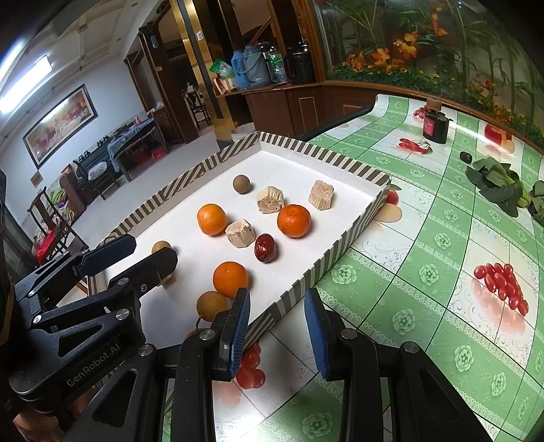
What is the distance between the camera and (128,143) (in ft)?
8.349

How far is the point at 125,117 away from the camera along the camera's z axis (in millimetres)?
3103

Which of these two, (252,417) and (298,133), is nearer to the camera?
(252,417)

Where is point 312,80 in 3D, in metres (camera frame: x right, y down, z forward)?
(0.250, -1.050, 1.043)

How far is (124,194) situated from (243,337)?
3402mm

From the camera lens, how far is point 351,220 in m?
0.208

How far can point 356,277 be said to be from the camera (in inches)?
6.70

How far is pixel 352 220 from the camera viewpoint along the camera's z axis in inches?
8.21

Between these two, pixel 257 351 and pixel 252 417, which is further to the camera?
pixel 257 351

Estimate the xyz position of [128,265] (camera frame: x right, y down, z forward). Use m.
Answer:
(-0.192, 0.031, 0.228)

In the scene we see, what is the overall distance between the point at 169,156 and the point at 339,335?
3.666 metres

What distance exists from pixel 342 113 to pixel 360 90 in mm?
225

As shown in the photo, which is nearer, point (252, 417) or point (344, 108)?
point (252, 417)

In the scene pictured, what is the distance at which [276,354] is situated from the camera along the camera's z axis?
0.142 m

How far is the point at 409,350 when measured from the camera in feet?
0.198

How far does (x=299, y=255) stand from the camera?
0.193 m

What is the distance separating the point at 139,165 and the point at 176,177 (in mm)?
1737
